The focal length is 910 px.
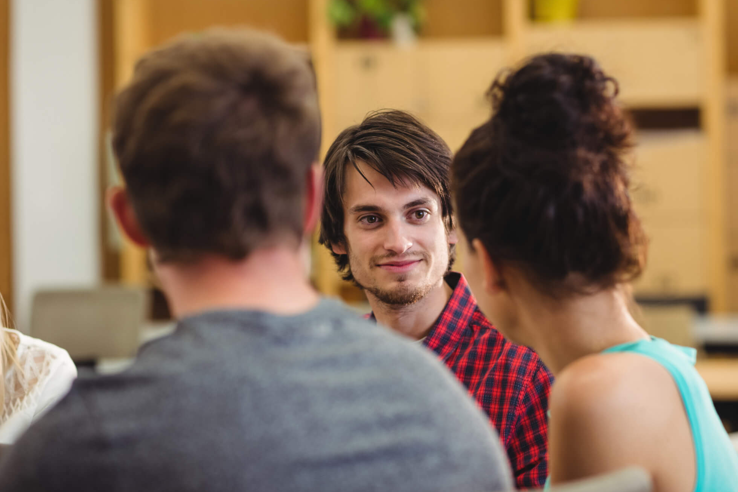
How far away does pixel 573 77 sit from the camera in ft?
3.36

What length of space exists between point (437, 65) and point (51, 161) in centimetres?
249

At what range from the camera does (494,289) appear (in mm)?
1082

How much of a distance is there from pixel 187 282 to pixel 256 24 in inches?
212

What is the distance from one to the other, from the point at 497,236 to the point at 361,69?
4.68 metres

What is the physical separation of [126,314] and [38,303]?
0.42 meters

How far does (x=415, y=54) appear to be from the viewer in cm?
555

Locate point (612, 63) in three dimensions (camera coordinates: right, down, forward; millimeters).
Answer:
(1442, -1082, 5492)

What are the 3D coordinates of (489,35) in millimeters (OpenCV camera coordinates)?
(782, -1373, 6009)

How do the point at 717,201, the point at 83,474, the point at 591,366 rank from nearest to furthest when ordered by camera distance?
the point at 83,474 → the point at 591,366 → the point at 717,201

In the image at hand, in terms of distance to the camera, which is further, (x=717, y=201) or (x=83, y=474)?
(x=717, y=201)

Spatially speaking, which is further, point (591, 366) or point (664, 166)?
point (664, 166)

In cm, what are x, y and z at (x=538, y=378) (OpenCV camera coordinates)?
(27, 21, 147)

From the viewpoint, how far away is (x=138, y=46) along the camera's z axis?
5895mm

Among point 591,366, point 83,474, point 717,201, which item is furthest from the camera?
point 717,201

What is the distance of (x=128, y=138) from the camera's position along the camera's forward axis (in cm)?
83

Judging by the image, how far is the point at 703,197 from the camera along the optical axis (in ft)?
17.8

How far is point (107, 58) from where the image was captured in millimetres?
6066

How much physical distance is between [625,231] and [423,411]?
1.23 ft

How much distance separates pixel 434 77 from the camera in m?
5.55

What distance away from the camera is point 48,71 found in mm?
5732

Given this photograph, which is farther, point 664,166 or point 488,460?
point 664,166

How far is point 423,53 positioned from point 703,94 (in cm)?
166
